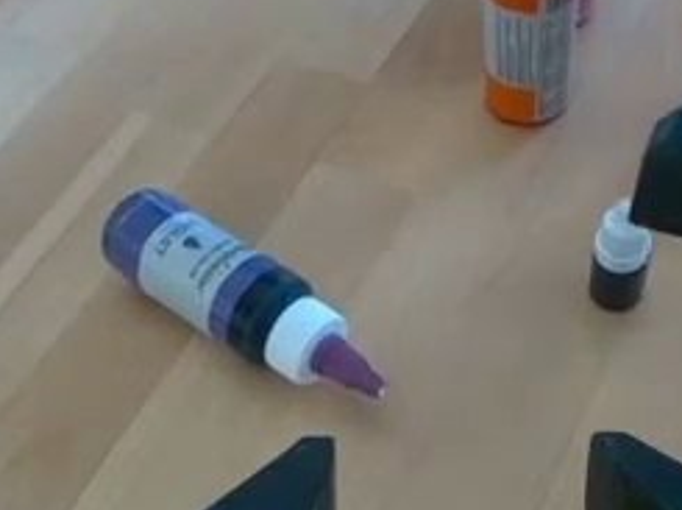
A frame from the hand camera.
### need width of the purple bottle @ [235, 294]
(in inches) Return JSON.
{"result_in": 1.3}

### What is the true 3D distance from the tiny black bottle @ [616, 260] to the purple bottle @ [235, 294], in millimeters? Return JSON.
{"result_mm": 127}

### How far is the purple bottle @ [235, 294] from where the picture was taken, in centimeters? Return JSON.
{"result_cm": 30.6}

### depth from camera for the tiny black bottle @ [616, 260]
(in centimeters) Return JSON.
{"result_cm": 29.7}

